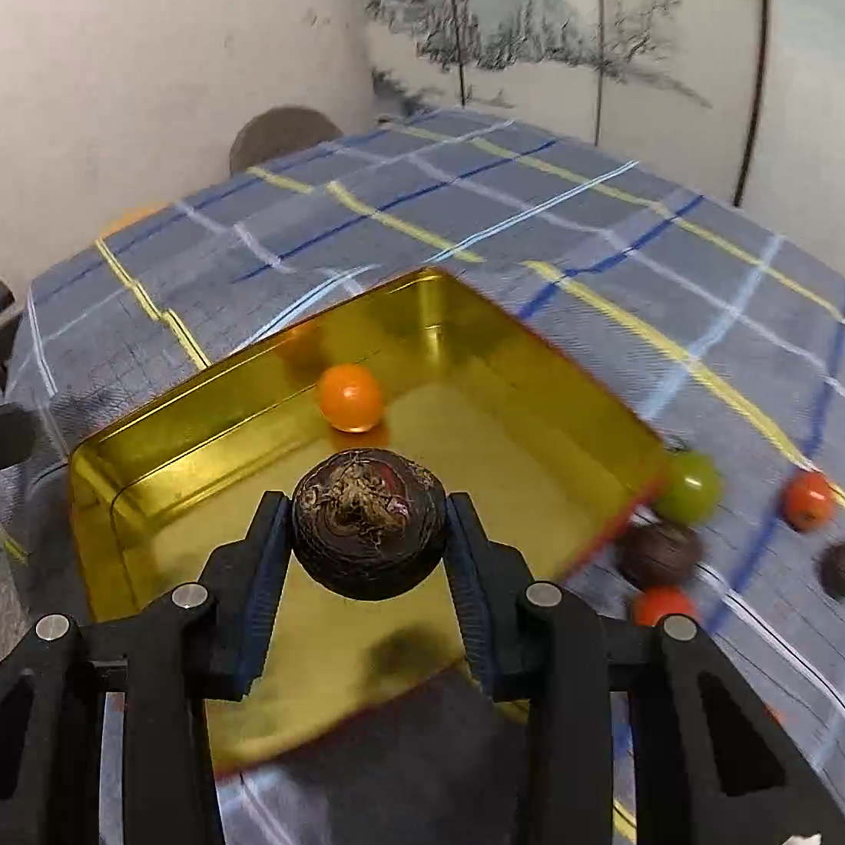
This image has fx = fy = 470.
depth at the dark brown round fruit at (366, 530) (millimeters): 101
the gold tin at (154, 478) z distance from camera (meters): 0.247
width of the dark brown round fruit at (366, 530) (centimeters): 3.6
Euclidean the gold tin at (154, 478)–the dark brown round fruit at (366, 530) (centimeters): 19.1
